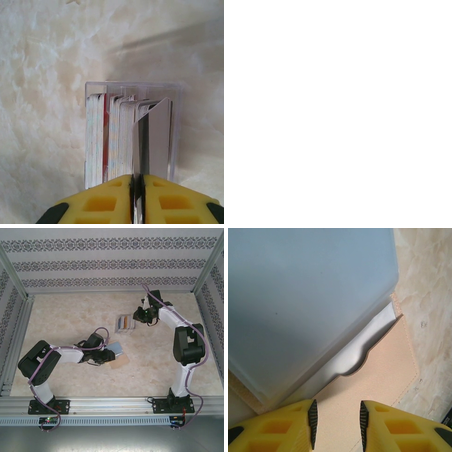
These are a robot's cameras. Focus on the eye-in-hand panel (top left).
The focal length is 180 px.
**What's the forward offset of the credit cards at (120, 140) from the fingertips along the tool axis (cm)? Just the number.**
4.0

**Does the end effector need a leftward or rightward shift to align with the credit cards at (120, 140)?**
left

